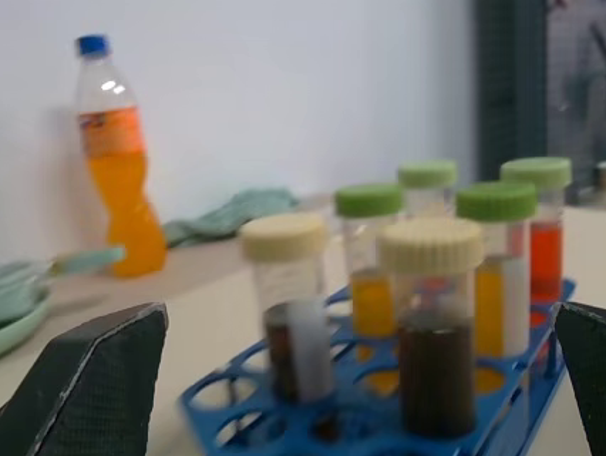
measured depth of the spot at (532, 389): 0.280 m
range the spot at (532, 389) to the spot at (310, 331): 0.136 m
closer: the spot at (562, 342) or the spot at (310, 331): The spot at (562, 342)
the spot at (414, 369) camera distance: 0.191 m
